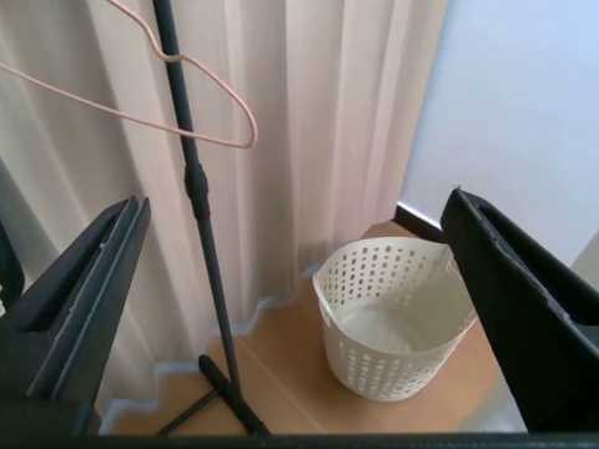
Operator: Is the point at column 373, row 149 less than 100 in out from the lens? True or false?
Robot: true
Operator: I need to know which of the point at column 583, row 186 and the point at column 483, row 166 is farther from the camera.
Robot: the point at column 483, row 166
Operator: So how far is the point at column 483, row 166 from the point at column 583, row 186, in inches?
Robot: 10.6 in
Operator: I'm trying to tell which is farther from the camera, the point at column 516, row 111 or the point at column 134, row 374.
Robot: the point at column 516, row 111
